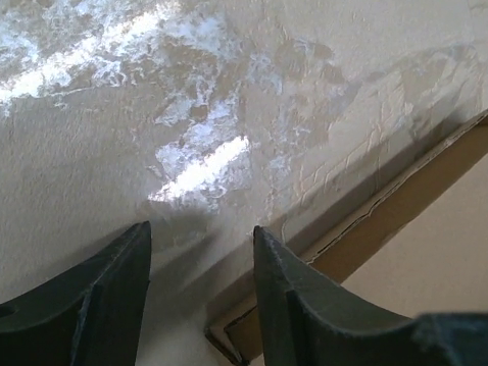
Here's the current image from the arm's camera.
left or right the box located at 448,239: right
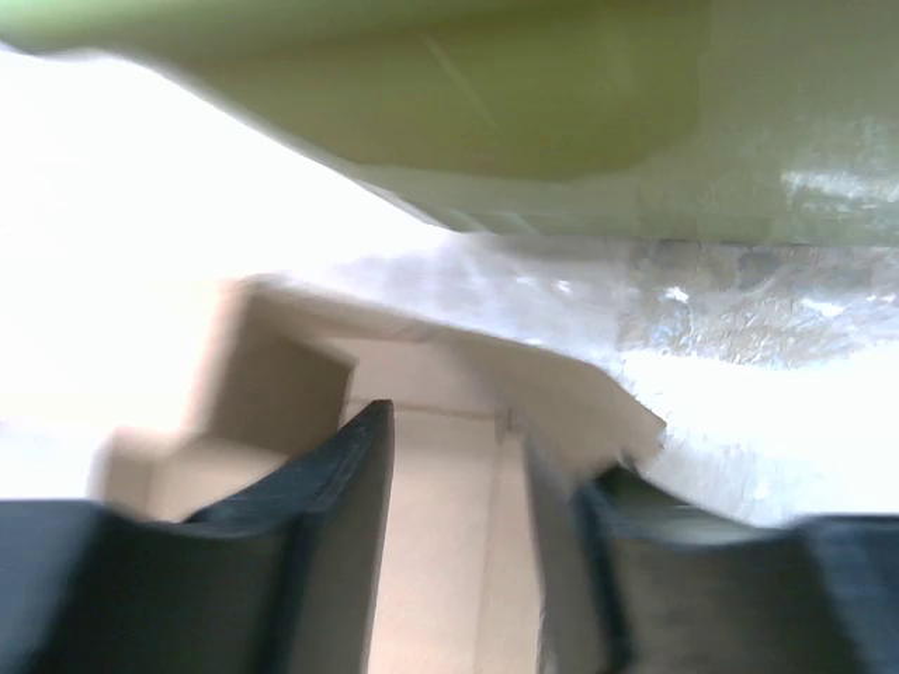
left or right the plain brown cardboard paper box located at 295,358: left
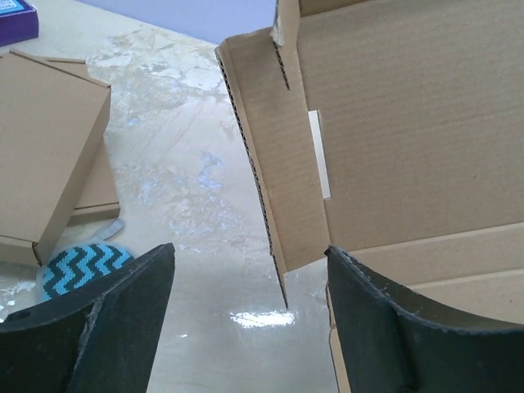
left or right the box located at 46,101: left
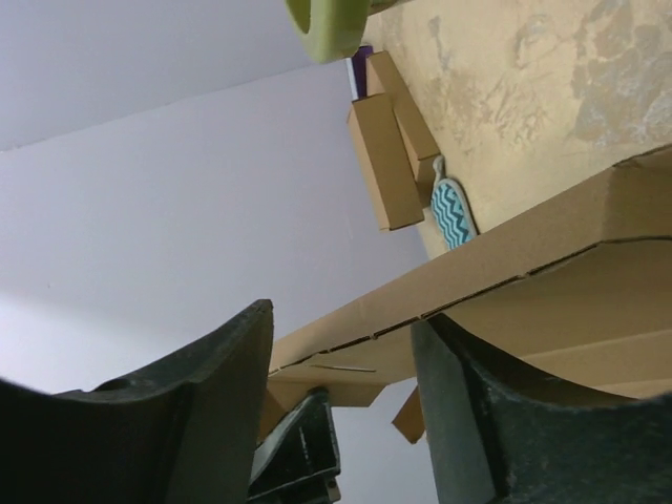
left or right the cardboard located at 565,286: right
